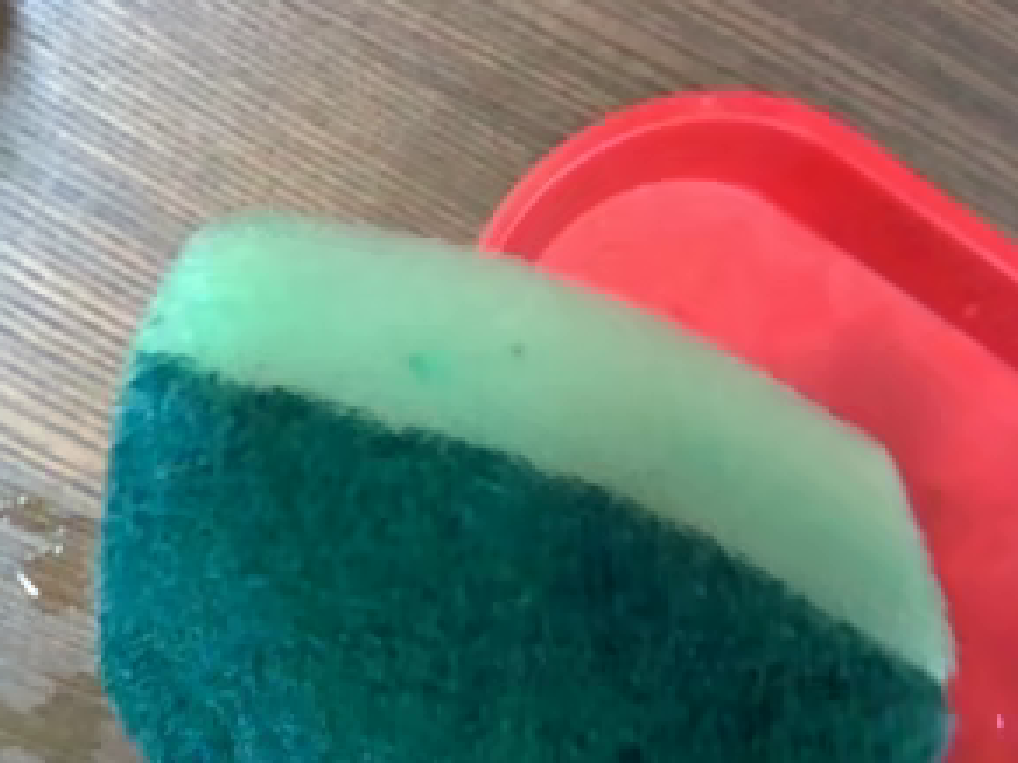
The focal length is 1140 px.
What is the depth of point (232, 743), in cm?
8.2
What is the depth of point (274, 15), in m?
0.21
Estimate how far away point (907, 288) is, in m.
0.22
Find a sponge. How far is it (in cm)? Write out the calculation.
Pixel: (526, 624)
Edges: (108, 684), (947, 714)
Size in pixels = sqrt((947 - 108)^2 + (714 - 684)^2) = 840 px
True size ≈ 6.3 cm
Depth = focal length * true size / size in pixels = 1140 * 6.3 / 840 = 8.6 cm
